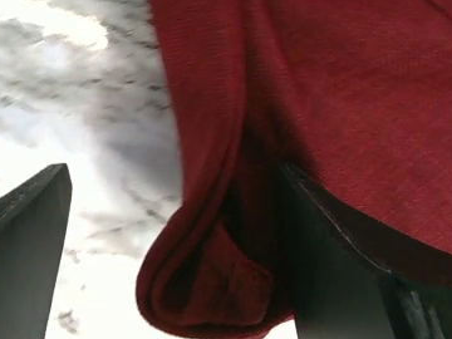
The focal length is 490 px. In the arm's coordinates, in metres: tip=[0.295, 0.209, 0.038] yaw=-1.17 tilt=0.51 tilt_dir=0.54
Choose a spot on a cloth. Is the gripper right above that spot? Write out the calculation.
Cloth: pixel (369, 3)
Going straight down, the gripper lands at: (176, 152)
Offset right in the image ≈ 0.058 m
Offset up in the image ≈ 0.049 m
Image right, in the arm's axes = (cos(yaw), sin(yaw)) = (cos(-1.17), sin(-1.17)) = (0.390, -0.921)
Image up, in the arm's axes = (-sin(yaw), cos(yaw)) = (0.921, 0.390)
Move = offset right * image right + offset up * image up = 0.058 * (0.390, -0.921) + 0.049 * (0.921, 0.390) = (0.068, -0.034) m
New position = tip + move = (0.295, 0.209) + (0.068, -0.034) = (0.363, 0.175) m
Length of the move = sqrt(0.068^2 + (-0.034)^2) = 0.076 m
Lined up (within 0.02 m)? 0.076 >= 0.02, so no
